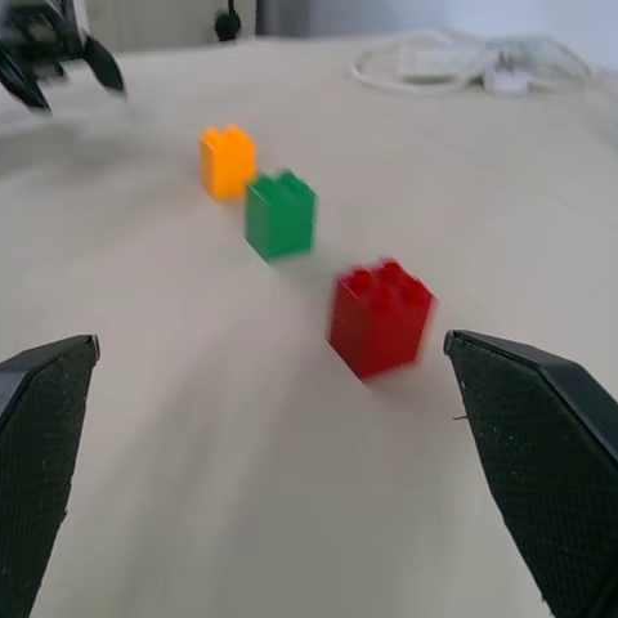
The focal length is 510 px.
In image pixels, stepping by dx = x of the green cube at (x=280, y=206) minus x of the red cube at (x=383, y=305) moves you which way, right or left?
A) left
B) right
A)

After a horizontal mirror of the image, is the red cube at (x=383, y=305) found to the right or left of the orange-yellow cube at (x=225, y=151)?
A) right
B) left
B)

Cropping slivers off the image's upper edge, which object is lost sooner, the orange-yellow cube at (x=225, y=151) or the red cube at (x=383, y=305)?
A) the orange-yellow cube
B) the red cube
A)

